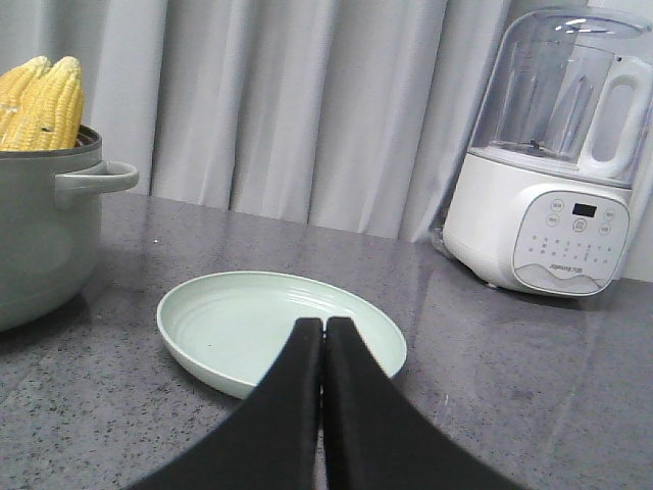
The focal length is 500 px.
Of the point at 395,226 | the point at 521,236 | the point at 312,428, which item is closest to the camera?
the point at 312,428

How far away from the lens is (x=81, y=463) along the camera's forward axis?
267mm

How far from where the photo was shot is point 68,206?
1.155 feet

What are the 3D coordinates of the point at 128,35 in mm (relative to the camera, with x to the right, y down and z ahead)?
(-284, -277, 725)

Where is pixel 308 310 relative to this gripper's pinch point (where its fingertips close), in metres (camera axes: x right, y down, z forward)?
(-0.017, 0.047, 0.355)

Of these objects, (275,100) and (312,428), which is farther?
(275,100)

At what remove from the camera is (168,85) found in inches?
29.95

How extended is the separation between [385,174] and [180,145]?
0.327m

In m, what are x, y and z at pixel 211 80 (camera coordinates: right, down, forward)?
(-0.174, -0.225, 0.762)

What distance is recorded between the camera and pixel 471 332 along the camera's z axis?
1.750ft

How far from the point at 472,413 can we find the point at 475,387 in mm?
43

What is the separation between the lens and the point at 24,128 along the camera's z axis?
0.387 meters

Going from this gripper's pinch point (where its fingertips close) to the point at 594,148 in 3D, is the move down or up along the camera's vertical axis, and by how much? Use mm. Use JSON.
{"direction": "up", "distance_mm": 138}

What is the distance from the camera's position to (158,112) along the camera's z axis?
771 millimetres

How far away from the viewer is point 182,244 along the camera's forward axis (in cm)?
61.4

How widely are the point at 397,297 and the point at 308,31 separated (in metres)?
0.419

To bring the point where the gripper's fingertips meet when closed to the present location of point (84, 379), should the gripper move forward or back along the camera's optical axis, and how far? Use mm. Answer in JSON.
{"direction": "forward", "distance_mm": 214}

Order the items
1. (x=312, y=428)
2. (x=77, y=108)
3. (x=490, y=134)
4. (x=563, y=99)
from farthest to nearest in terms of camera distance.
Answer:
(x=490, y=134), (x=563, y=99), (x=77, y=108), (x=312, y=428)

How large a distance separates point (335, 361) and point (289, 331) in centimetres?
35.3

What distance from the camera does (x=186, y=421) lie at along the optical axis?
31.4 cm

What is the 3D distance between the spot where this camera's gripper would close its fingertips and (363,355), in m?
0.026

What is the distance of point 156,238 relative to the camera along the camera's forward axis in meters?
0.616

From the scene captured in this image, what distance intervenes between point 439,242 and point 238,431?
75.9 centimetres

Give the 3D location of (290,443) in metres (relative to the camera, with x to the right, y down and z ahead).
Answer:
(-0.005, 0.029, 0.068)

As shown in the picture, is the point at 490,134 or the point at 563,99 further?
the point at 490,134

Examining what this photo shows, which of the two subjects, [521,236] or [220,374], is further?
[521,236]

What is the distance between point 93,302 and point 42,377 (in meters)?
0.112
